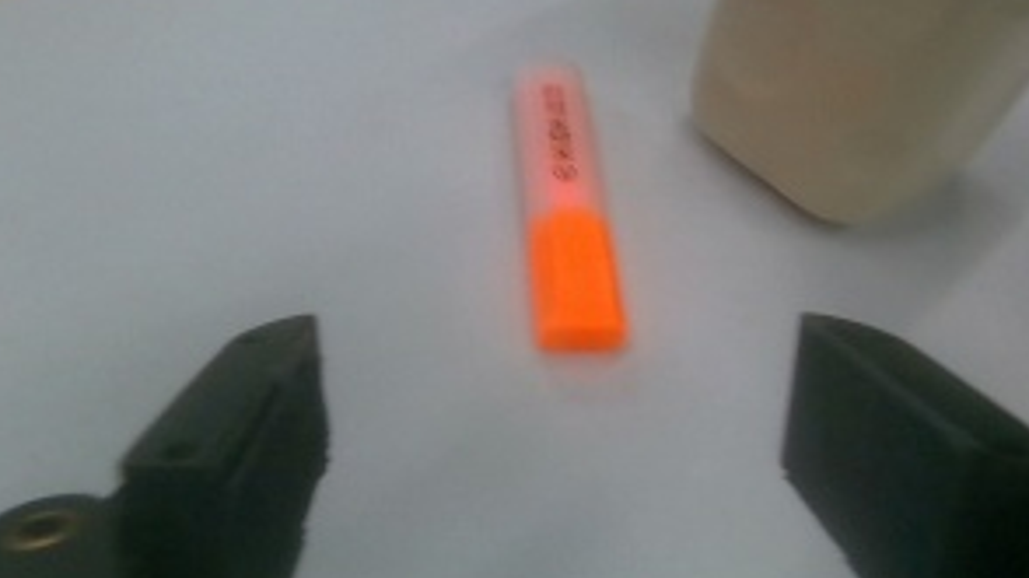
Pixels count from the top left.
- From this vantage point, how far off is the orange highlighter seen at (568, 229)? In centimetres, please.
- Approximately 21.5 centimetres.
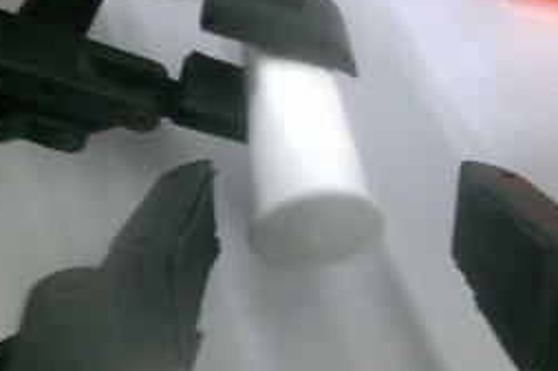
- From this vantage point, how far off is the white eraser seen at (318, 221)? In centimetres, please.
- Approximately 9.8 centimetres.
